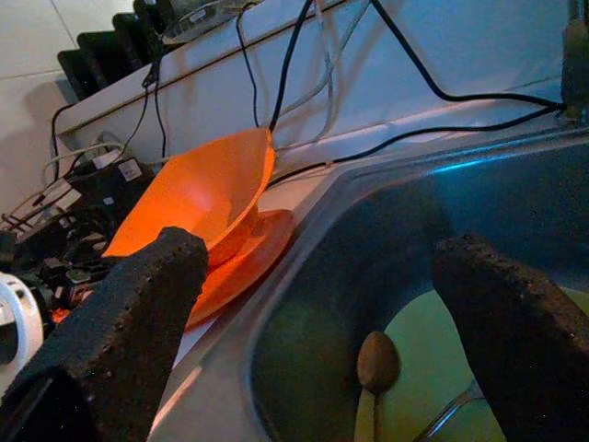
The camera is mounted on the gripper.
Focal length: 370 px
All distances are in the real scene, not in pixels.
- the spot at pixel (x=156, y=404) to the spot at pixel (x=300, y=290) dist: 24cm.
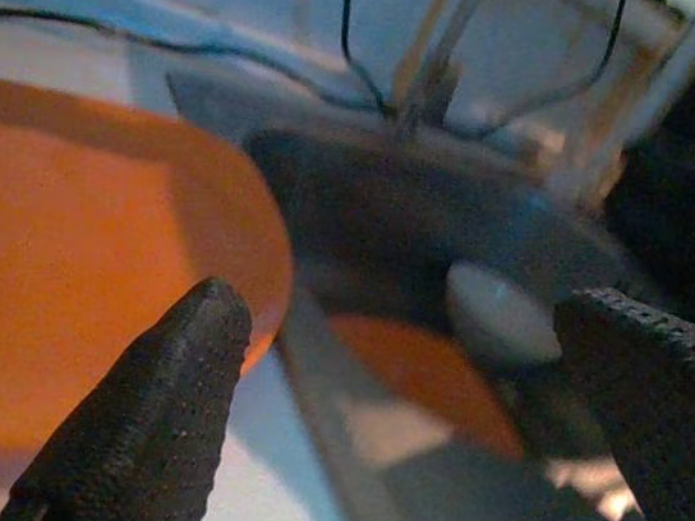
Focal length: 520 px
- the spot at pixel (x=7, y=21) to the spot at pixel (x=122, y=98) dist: 11cm.
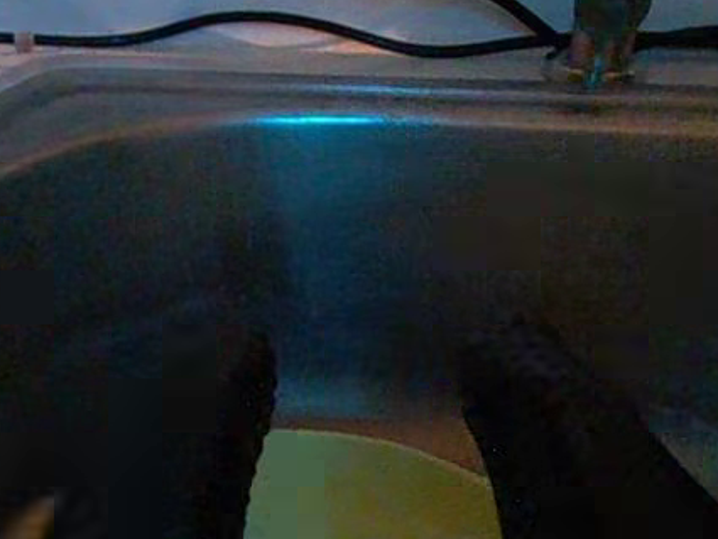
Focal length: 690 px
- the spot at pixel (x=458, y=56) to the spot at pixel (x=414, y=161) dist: 8cm.
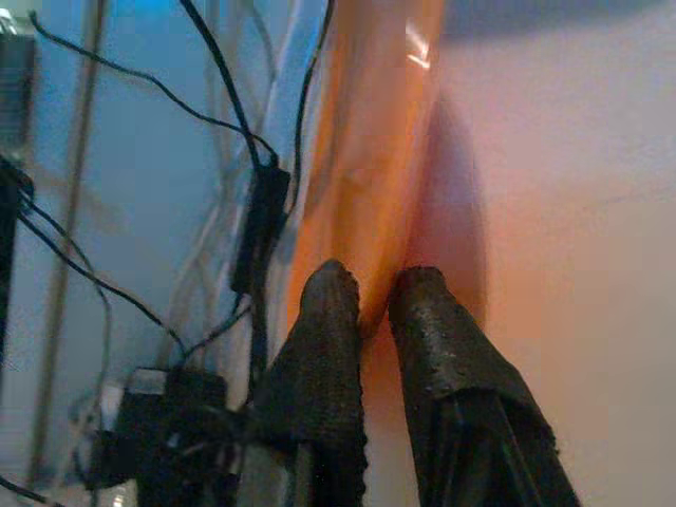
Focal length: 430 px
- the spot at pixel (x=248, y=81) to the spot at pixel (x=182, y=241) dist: 19cm.
